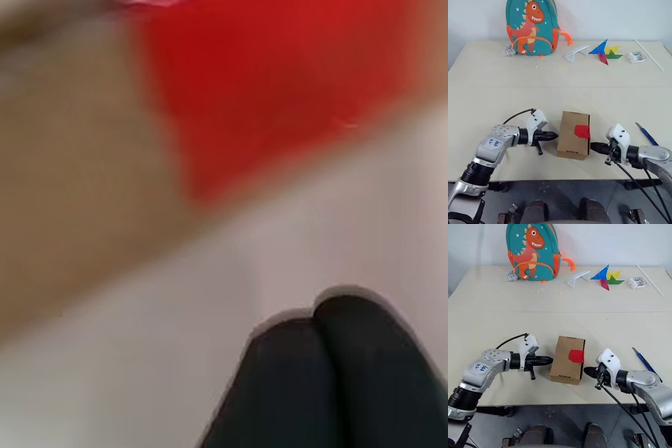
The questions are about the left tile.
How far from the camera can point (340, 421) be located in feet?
0.22

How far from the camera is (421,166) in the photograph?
136mm

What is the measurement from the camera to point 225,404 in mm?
71

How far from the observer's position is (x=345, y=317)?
0.08m

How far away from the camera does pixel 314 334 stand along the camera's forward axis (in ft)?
0.26
